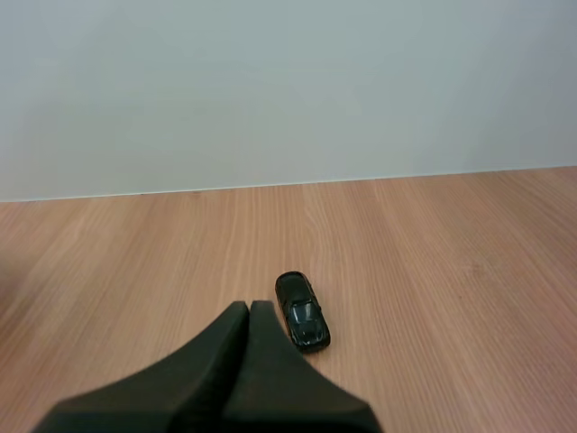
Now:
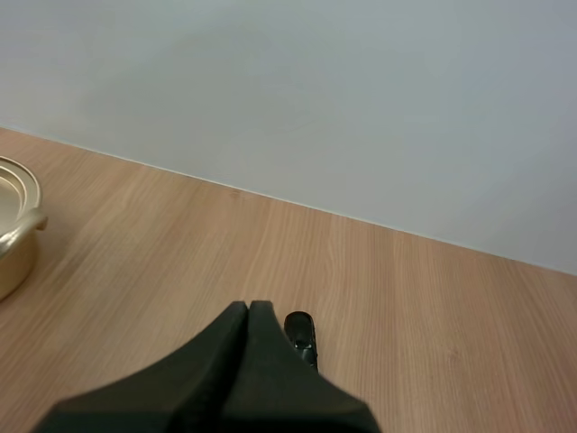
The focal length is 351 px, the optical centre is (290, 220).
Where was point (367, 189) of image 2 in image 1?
[327, 144]
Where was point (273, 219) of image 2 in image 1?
[241, 205]
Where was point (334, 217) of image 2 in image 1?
[304, 187]
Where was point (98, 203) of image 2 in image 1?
[47, 243]
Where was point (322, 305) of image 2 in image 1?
[315, 264]
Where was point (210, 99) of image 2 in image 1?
[135, 98]
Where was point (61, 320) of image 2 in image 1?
[14, 365]
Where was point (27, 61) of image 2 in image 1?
out of view
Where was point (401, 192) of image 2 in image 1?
[362, 134]
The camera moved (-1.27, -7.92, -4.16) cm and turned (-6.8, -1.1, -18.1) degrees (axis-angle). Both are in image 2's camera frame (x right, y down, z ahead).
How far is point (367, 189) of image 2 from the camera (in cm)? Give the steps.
In image 1: (327, 144)
Lens distortion: small
Corrected for the turn = (327, 144) rotated by (6.8, 1.1, 18.1) degrees = (364, 117)
Disparity in y = 117 - 189 = -72 px
Pixels from centre = 117 - 220 = -103 px
Depth = (focal length × move down - pixels from centre × move ahead) / disparity = (351 × (-7.92) - (-103) × (-4.16)) / (-72) = (-2779.92 - 428.48) / (-72) = -3208.4 / (-72) = 44.6 cm
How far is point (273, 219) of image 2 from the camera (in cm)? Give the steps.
In image 1: (241, 205)
Lens distortion: small
Corrected for the turn = (241, 205) rotated by (6.8, 1.1, 18.1) degrees = (261, 150)
Disparity in y = 150 - 219 = -69 px
Pixels from centre = 150 - 220 = -70 px
Depth = (focal length × move down - pixels from centre × move ahead) / disparity = (351 × (-7.92) - (-70) × (-4.16)) / (-69) = (-2779.92 - 291.2) / (-69) = -3071.12 / (-69) = 44.5 cm
